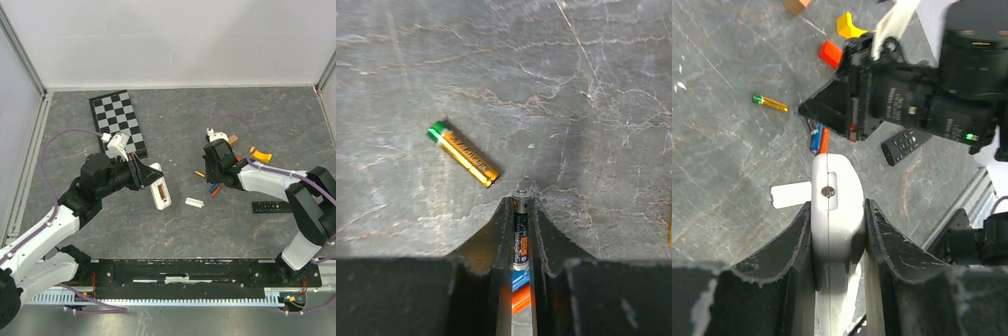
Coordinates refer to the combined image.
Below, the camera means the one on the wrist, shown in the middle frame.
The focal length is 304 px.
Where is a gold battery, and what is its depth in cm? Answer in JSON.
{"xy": [464, 154], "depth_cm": 15.3}
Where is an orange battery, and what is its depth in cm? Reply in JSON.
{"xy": [520, 298], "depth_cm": 16.8}
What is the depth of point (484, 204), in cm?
16.7
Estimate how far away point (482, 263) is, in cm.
7.3
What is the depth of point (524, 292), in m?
0.166
